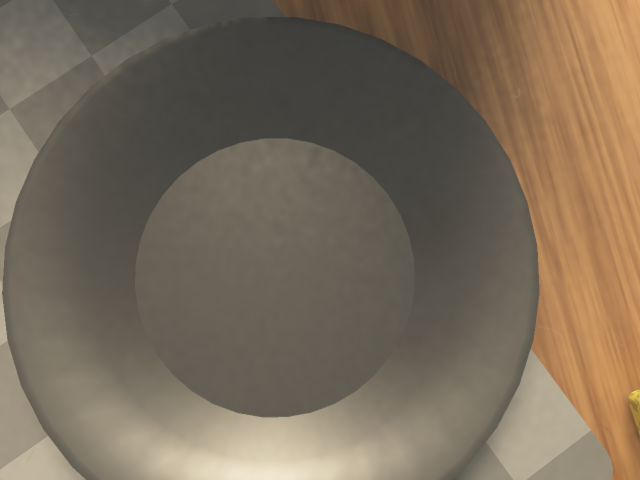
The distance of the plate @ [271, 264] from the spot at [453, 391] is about 2.8 inches.
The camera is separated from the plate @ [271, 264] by 8.4 inches.
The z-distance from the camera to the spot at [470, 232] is 8.1 inches.
